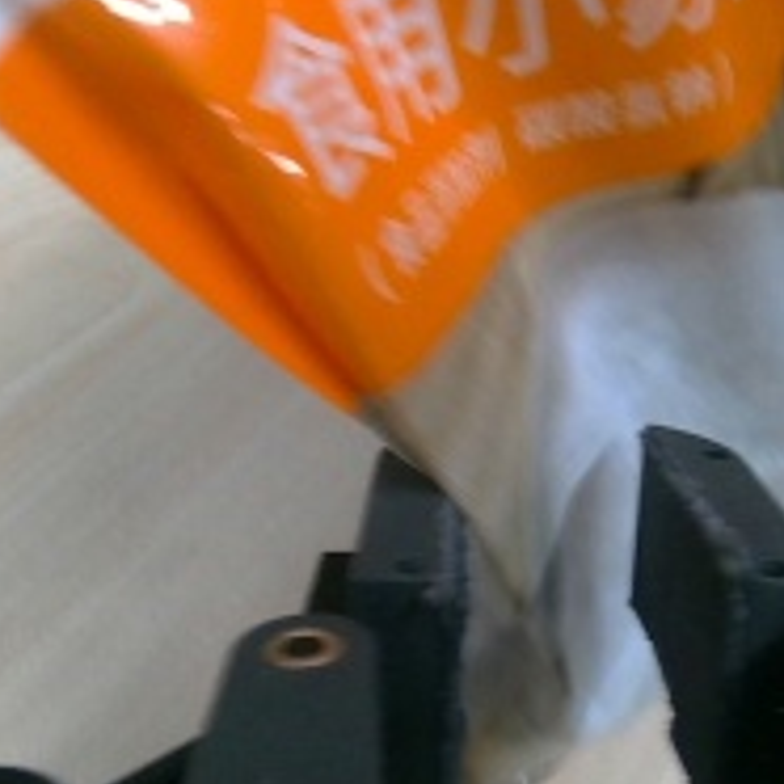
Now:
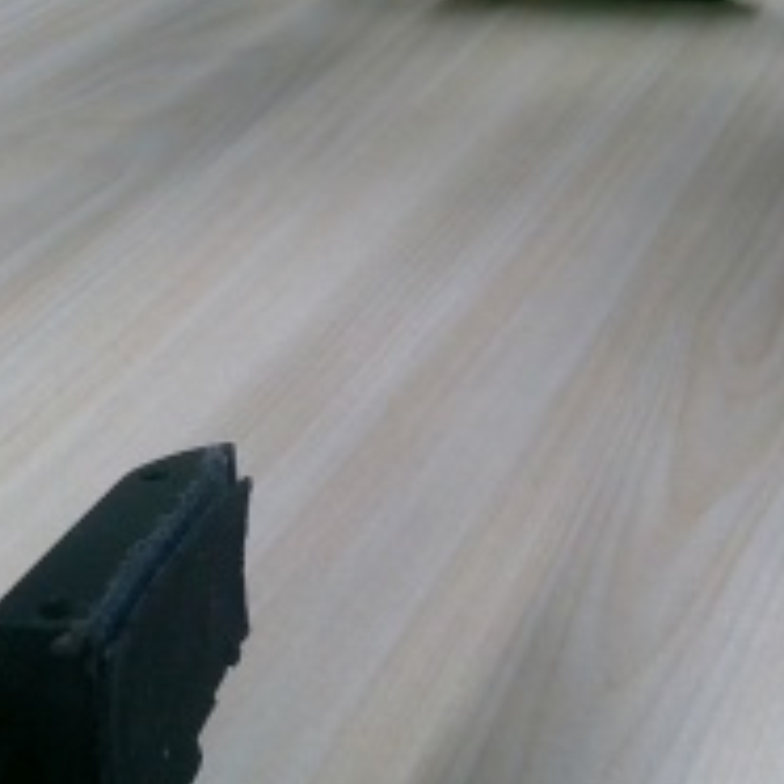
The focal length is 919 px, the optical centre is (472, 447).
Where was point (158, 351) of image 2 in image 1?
[156, 546]
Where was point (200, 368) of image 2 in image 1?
[207, 572]
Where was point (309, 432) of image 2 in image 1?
hidden
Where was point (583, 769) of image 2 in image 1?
out of view
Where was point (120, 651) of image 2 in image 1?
on the gripper
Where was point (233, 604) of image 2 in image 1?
on the gripper
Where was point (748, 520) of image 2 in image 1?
out of view
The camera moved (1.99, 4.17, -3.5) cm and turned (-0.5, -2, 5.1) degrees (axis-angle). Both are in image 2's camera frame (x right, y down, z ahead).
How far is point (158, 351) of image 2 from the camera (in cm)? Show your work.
Match in image 1: (156, 546)
Lens distortion: small
With the camera's turn undone = (156, 546) rotated by (0.5, 2, -5.1) degrees = (201, 563)
Disparity in y = 563 - 351 = 212 px
Pixels from centre = 563 - 447 = 116 px
Depth = (focal length * move down - pixels from centre * move ahead) / disparity = (919 * 4.17 - 116 * (-3.5)) / 212 = (3832.23 - (-406)) / 212 = 4238.23 / 212 = 20.0 cm
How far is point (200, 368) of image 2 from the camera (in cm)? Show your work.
Match in image 1: (207, 572)
Lens distortion: small
With the camera's turn undone = (207, 572) rotated by (0.5, 2, -5.1) degrees = (253, 584)
Disparity in y = 584 - 368 = 216 px
Pixels from centre = 584 - 447 = 137 px
Depth = (focal length * move down - pixels from centre * move ahead) / disparity = (919 * 4.17 - 137 * (-3.5)) / 216 = (3832.23 - (-479.5)) / 216 = 4311.73 / 216 = 20.0 cm
